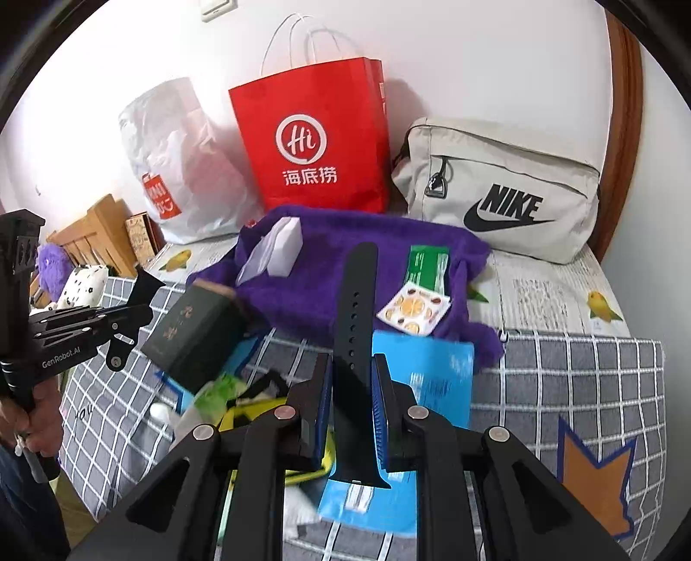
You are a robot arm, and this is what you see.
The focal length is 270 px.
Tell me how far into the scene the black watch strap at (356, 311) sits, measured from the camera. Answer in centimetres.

approximately 13.2 cm

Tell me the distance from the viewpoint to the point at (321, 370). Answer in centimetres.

approximately 10.4 cm

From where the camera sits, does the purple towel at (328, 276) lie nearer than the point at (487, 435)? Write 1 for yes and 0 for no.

0

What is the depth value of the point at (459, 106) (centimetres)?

approximately 36.3 cm

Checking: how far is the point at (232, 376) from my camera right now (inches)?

approximately 9.6 in

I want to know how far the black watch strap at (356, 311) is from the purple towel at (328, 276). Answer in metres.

approximately 0.228 m

